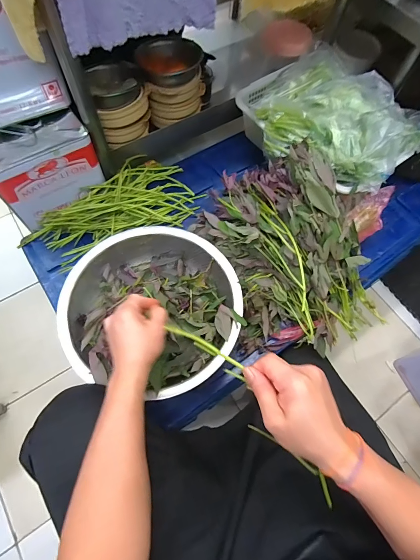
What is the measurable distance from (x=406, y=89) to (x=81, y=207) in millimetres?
927

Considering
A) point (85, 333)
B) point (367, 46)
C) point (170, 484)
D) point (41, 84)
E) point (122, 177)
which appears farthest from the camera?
point (367, 46)

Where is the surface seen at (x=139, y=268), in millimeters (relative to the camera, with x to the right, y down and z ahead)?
(-163, -26, 679)

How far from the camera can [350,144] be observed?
656 mm

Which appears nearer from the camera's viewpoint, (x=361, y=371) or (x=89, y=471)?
(x=89, y=471)

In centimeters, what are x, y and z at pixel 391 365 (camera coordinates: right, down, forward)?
(74.3, 34.8, 120.5)

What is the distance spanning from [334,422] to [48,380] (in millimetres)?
1215

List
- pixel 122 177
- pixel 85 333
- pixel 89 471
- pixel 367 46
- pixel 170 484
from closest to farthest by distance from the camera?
1. pixel 89 471
2. pixel 170 484
3. pixel 85 333
4. pixel 122 177
5. pixel 367 46

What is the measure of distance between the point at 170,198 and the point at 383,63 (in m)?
0.963

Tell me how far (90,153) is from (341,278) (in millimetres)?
652

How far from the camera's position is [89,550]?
28.4 cm

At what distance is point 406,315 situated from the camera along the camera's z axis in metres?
1.285

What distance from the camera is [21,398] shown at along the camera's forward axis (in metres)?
1.112

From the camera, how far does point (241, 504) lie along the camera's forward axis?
39.5cm

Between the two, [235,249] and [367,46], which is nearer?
[235,249]

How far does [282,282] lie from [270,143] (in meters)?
0.367

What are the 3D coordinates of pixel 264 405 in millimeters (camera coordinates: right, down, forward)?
(61, 139, 327)

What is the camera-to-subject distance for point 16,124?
0.657 m

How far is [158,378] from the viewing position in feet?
1.682

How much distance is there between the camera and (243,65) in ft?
4.208

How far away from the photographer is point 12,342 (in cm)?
113.0

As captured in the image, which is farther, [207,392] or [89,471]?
[207,392]

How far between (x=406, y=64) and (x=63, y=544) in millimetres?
1184
